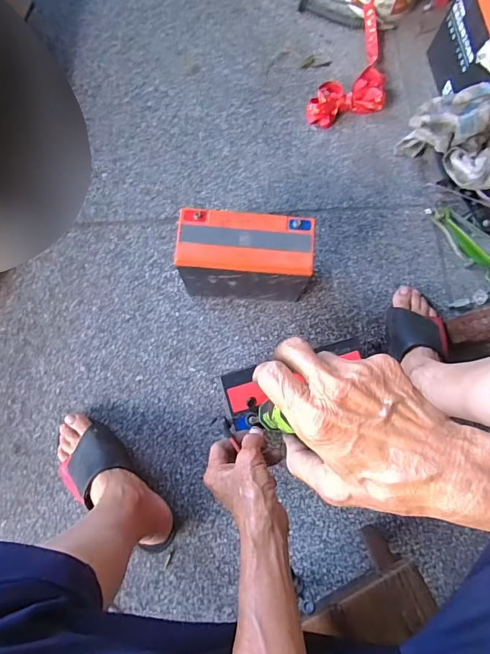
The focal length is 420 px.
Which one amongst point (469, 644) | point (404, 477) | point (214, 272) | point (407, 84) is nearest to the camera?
point (404, 477)

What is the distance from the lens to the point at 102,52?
0.809 m

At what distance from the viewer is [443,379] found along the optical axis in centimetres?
52.0

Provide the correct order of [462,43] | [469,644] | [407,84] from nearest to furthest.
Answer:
1. [469,644]
2. [462,43]
3. [407,84]

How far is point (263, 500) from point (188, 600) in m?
0.350

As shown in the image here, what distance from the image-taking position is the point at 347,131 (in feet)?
2.591

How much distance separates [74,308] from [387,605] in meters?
0.606

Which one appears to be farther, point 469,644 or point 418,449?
point 469,644

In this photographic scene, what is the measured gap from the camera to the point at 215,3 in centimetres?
84.6

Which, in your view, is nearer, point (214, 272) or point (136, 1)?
point (214, 272)

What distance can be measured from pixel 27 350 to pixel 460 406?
2.105 ft

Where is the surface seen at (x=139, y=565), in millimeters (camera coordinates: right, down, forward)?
(-160, 361, 627)

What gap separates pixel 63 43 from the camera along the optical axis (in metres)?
0.828

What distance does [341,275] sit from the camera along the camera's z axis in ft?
2.386

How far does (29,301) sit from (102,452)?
0.965 ft

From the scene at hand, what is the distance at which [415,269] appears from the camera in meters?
0.732

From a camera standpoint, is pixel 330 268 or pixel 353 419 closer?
pixel 353 419

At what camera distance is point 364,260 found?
73.5cm

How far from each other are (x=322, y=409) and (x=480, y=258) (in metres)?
0.588

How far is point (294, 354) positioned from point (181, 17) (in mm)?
866

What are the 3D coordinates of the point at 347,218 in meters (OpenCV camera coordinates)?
(0.183, -0.194, 0.749)

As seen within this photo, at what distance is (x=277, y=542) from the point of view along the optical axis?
0.369m

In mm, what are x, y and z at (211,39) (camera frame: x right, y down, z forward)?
(-66, -567, 824)
